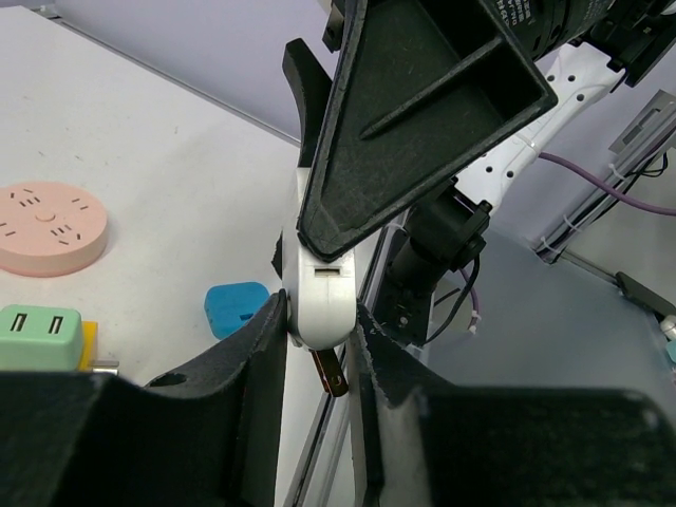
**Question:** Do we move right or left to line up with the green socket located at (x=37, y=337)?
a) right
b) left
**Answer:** b) left

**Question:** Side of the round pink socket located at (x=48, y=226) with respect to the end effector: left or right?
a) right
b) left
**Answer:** b) left

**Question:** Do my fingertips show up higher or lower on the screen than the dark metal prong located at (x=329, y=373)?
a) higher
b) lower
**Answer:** a) higher

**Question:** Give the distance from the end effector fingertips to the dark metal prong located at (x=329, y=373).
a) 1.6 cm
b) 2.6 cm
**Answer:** b) 2.6 cm

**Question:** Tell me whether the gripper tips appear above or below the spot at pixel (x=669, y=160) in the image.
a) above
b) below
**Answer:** b) below

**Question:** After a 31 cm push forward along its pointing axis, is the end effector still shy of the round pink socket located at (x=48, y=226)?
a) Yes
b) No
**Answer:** b) No

